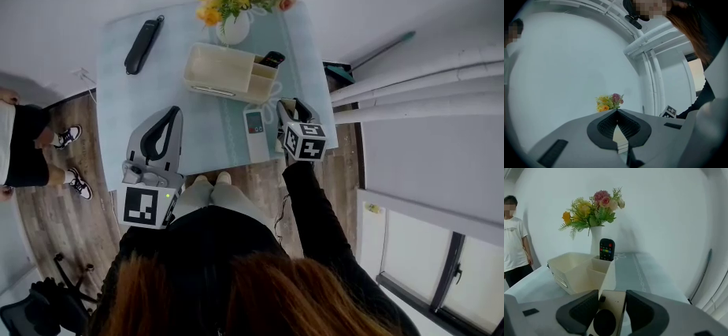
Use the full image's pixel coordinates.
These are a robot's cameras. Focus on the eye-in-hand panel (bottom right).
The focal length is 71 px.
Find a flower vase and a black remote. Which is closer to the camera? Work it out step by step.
Flower vase: at (594, 213), depth ≈ 25.4 cm
Black remote: at (607, 249), depth ≈ 18.5 cm
Compare the depths: 18.5 < 25.4
Closer: black remote
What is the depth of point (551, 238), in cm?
60.1
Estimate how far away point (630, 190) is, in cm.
38.0
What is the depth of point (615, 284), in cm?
21.9
